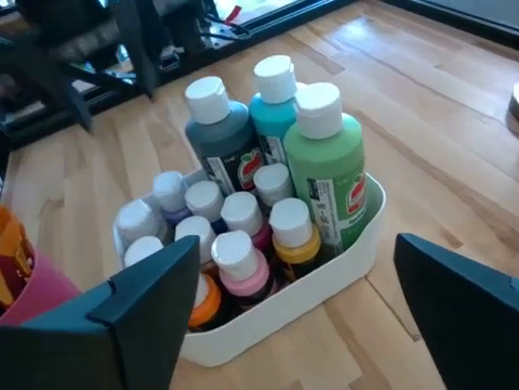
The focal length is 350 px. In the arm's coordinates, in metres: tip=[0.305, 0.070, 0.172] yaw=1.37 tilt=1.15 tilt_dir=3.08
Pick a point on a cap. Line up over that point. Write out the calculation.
Cap: pixel (205, 92)
Where the gripper would land: below the picture
Offset right in the picture ≈ -0.063 m
Offset up in the picture ≈ 0.149 m
Picture right, in the arm's axes = (cos(yaw), sin(yaw)) = (cos(1.37), sin(1.37)) = (0.199, 0.980)
Picture up, in the arm's axes = (-sin(yaw), cos(yaw)) = (-0.980, 0.199)
Move = offset right * picture right + offset up * picture up = -0.063 * (0.199, 0.980) + 0.149 * (-0.980, 0.199) = (-0.159, -0.032) m
Target = tip + move = (0.305, 0.070) + (-0.159, -0.032) = (0.146, 0.038) m
Distance to move = sqrt((-0.159)^2 + (-0.032)^2) = 0.162 m
Lined up already (within 0.02 m)? 0.162 >= 0.02, so no
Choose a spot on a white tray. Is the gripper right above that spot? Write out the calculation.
White tray: pixel (213, 347)
Where the gripper would land: below the picture
Offset right in the picture ≈ -0.099 m
Offset up in the picture ≈ 0.032 m
Picture right, in the arm's axes = (cos(yaw), sin(yaw)) = (cos(1.37), sin(1.37)) = (0.199, 0.980)
Picture up, in the arm's axes = (-sin(yaw), cos(yaw)) = (-0.980, 0.199)
Move = offset right * picture right + offset up * picture up = -0.099 * (0.199, 0.980) + 0.032 * (-0.980, 0.199) = (-0.051, -0.091) m
Target = tip + move = (0.305, 0.070) + (-0.051, -0.091) = (0.254, -0.021) m
Distance to move = sqrt((-0.051)^2 + (-0.091)^2) = 0.104 m
Lined up (within 0.02 m)? 0.104 >= 0.02, so no
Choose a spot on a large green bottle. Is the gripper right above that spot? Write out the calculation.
Large green bottle: pixel (323, 140)
Where the gripper would land: below the picture
Offset right in the picture ≈ 0.007 m
Offset up in the picture ≈ 0.105 m
Picture right, in the arm's axes = (cos(yaw), sin(yaw)) = (cos(1.37), sin(1.37)) = (0.199, 0.980)
Picture up, in the arm's axes = (-sin(yaw), cos(yaw)) = (-0.980, 0.199)
Move = offset right * picture right + offset up * picture up = 0.007 * (0.199, 0.980) + 0.105 * (-0.980, 0.199) = (-0.102, 0.028) m
Target = tip + move = (0.305, 0.070) + (-0.102, 0.028) = (0.203, 0.098) m
Distance to move = sqrt((-0.102)^2 + 0.028^2) = 0.106 m
Lined up (within 0.02 m)? 0.106 >= 0.02, so no
